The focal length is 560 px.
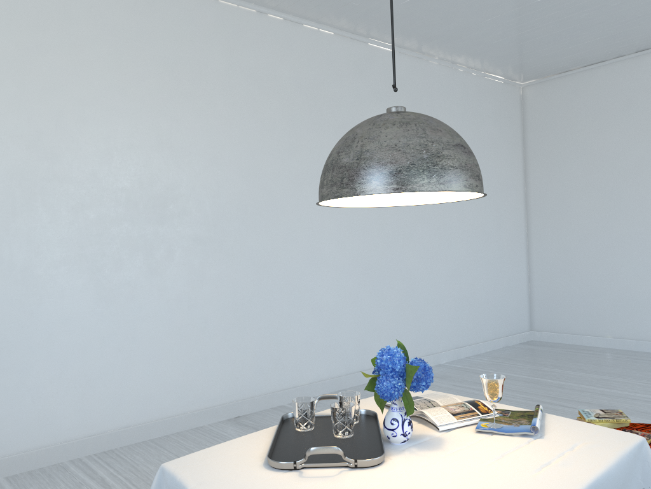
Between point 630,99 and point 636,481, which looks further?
point 630,99

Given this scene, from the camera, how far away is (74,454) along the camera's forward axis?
404 cm

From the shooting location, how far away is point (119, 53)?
171 inches

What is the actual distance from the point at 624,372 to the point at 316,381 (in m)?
3.27

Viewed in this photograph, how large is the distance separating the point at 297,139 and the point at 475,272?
10.5 ft

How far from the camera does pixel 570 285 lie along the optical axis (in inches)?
302

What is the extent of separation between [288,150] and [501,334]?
413cm

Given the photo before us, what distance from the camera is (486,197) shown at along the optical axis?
748 centimetres

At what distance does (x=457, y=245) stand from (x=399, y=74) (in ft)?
7.19

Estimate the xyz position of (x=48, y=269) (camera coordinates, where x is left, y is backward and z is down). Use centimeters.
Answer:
(195, -398, 11)

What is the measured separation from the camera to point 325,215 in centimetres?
565

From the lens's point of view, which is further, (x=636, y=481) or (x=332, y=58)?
(x=332, y=58)

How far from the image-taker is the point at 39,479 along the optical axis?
369cm

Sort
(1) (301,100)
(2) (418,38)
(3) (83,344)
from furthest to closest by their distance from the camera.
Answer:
(2) (418,38) → (1) (301,100) → (3) (83,344)

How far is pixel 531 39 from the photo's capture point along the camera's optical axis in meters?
6.32

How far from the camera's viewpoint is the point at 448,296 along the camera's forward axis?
272 inches

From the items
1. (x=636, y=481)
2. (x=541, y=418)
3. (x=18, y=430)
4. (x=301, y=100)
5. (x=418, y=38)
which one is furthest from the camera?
(x=418, y=38)

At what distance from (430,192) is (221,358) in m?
3.13

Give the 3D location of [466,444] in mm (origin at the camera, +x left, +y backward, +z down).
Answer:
(-504, -2017, 676)

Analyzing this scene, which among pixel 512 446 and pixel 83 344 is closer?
pixel 512 446

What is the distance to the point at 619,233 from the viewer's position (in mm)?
7151

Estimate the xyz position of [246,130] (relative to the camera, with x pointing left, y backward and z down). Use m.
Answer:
(0.71, -5.07, -1.11)

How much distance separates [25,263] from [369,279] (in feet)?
10.9
